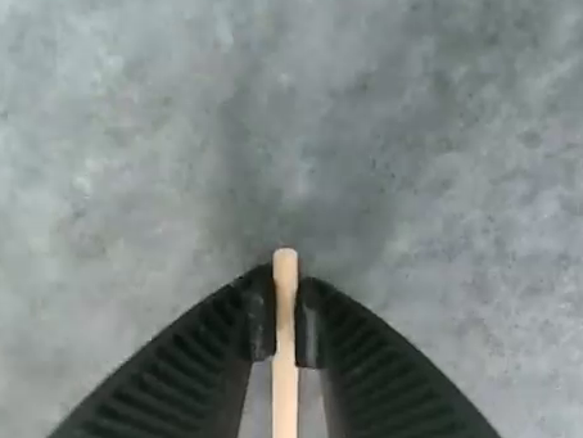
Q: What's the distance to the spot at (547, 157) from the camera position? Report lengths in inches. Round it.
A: 4 in
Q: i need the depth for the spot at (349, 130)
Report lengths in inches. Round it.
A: 4 in
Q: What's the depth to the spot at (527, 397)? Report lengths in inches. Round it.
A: 5 in
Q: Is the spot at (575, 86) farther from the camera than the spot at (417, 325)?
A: No
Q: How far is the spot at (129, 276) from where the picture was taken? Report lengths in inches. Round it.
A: 5 in
